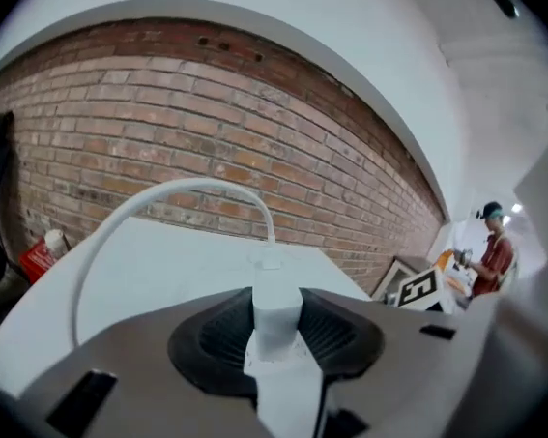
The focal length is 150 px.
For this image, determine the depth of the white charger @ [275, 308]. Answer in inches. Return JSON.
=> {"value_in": 2.9}
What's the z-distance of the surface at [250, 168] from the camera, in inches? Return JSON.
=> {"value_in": 18.2}
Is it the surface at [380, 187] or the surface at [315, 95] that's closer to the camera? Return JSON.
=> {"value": "surface at [315, 95]"}
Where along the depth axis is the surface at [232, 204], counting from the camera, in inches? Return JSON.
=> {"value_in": 19.1}
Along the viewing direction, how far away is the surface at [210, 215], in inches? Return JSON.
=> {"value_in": 18.6}
